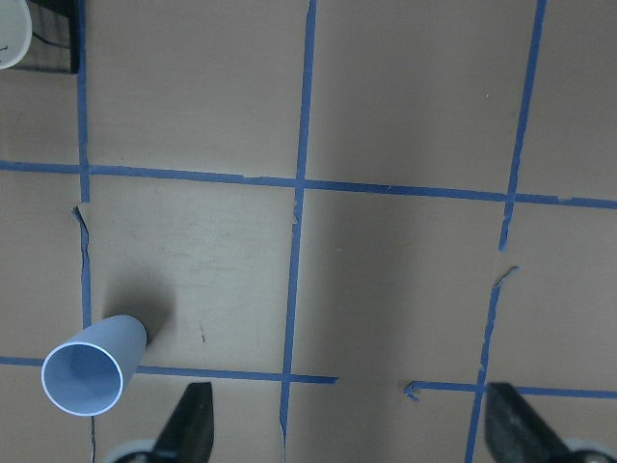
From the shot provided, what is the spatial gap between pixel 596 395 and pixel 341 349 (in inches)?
12.79

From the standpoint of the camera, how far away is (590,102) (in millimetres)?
486

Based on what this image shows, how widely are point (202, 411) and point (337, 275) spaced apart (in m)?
0.392

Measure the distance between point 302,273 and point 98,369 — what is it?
0.249 m

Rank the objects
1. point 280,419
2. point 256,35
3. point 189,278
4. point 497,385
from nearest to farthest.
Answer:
1. point 497,385
2. point 256,35
3. point 189,278
4. point 280,419

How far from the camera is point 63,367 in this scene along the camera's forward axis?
1.492ft

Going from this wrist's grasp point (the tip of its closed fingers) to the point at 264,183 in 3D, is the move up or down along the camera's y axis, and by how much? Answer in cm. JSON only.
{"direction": "up", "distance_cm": 11.3}

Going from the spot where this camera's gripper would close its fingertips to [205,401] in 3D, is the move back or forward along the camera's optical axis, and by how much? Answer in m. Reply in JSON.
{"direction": "back", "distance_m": 0.024}

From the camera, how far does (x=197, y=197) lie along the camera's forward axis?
1.639ft

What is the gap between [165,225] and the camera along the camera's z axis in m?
0.505

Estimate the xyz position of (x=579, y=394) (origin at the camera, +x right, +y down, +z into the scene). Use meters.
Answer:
(0.334, 0.199, 0.553)

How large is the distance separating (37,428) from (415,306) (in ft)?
1.611

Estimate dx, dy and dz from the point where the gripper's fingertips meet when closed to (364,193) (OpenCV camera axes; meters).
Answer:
(0.048, -0.102, 0.341)

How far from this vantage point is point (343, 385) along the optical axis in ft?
1.791

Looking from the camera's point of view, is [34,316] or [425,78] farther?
[34,316]

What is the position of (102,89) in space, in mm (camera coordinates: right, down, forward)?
(-222, -154, 476)

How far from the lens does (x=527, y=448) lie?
0.380 ft

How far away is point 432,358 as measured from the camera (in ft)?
1.774

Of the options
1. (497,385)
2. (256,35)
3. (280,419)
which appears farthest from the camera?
(280,419)

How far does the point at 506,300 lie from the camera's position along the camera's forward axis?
1.733ft

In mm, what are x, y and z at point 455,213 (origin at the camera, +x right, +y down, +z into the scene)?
(164, -22, 507)

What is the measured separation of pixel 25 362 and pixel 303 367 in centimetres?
33.4

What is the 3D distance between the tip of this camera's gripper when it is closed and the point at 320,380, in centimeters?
40.3

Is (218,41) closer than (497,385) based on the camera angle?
No

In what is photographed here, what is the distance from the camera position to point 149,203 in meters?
0.500

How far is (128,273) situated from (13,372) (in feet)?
0.637

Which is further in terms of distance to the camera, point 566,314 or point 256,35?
point 566,314
